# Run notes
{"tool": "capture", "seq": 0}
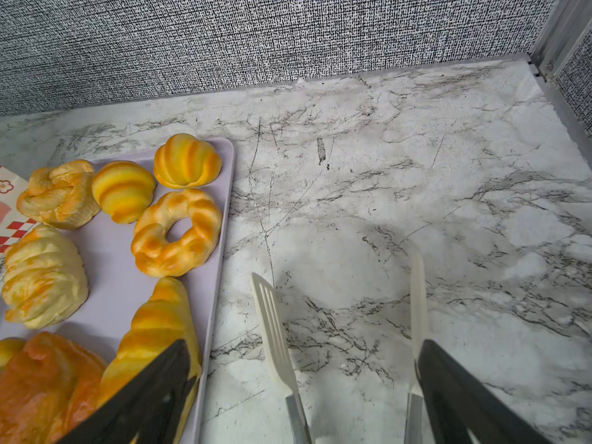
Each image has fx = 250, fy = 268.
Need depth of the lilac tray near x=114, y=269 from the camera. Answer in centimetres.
30.7

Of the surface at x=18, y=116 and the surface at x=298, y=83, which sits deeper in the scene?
surface at x=18, y=116

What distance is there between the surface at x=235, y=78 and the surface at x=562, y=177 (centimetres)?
47.0

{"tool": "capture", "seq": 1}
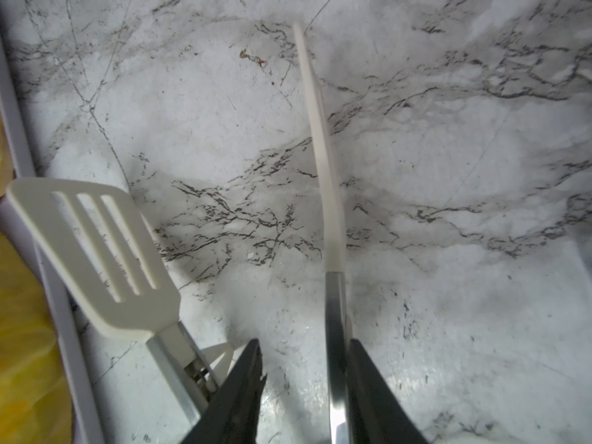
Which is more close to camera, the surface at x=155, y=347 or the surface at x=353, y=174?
surface at x=155, y=347

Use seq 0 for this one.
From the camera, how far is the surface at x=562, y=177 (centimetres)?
25.0

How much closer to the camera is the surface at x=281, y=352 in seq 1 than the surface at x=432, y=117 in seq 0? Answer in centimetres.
18.2

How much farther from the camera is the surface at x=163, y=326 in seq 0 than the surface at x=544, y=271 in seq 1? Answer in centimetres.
10.9

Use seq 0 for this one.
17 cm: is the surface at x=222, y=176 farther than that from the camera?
yes

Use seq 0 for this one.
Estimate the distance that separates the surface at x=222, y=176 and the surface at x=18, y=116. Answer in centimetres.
56.6

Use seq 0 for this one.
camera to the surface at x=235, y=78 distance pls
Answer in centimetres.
43.4

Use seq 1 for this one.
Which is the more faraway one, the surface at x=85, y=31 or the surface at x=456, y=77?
surface at x=85, y=31

